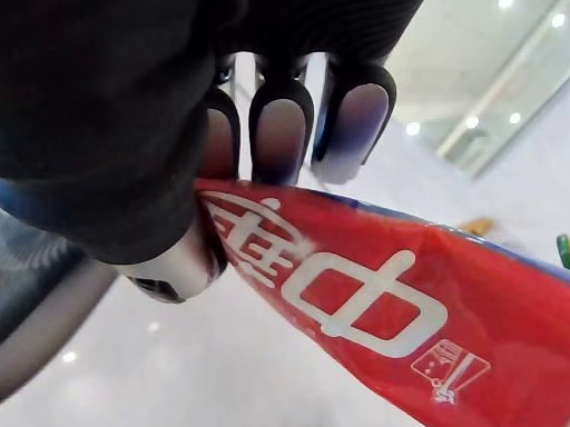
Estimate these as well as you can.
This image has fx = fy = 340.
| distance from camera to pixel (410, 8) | 6.6 centimeters |
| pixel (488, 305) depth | 8.1 centimeters |
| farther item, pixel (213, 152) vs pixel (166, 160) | pixel (213, 152) |
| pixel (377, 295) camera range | 7.6 centimeters |
